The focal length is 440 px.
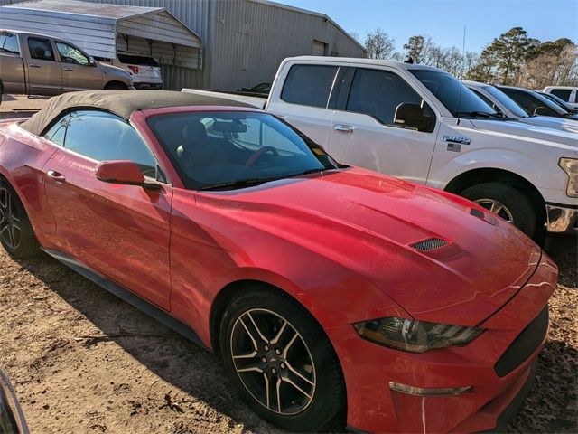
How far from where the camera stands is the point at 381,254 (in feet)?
6.51

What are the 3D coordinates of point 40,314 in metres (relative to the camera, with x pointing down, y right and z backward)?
(0.69, -1.76, -3.15)

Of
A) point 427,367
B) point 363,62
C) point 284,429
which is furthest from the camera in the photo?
point 363,62

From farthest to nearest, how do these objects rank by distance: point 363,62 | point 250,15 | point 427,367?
point 250,15, point 363,62, point 427,367

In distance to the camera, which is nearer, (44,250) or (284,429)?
(284,429)

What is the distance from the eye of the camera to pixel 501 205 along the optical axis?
14.3 feet

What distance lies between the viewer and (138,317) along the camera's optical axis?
318 centimetres

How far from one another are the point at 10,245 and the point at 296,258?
3.15m

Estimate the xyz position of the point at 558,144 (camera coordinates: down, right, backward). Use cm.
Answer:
(-68, 253, -418)

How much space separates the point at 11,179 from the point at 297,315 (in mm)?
2971

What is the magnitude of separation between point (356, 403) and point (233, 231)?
0.98 meters

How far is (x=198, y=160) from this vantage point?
9.23 ft

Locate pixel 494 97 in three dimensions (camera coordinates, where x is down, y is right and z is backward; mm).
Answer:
(-1888, 3242, -7020)

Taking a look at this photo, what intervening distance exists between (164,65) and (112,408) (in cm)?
2258

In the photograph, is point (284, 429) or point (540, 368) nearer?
point (284, 429)

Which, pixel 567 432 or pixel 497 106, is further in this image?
pixel 497 106

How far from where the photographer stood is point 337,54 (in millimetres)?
32062

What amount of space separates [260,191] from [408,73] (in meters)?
3.16

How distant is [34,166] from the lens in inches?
137

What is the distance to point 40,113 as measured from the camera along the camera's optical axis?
3.90 metres

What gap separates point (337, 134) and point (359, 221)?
126 inches

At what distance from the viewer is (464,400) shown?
1.77 m

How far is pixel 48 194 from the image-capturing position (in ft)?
11.0
